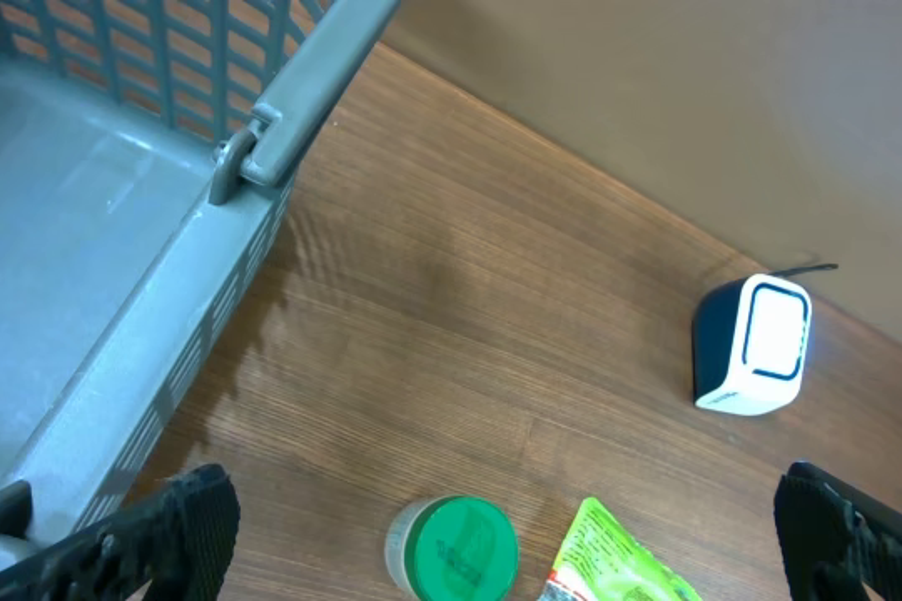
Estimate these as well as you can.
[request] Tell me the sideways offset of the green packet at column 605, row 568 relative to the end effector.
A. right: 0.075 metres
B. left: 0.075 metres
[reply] A
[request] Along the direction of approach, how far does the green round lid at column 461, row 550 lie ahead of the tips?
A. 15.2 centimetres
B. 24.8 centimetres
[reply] A
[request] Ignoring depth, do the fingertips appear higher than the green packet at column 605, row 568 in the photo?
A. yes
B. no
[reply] A
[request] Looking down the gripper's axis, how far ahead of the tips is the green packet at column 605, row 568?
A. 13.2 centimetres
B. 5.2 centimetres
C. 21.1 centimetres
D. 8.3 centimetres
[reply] C
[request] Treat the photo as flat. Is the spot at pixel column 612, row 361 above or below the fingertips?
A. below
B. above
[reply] B
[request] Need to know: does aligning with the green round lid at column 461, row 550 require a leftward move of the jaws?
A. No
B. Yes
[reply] B
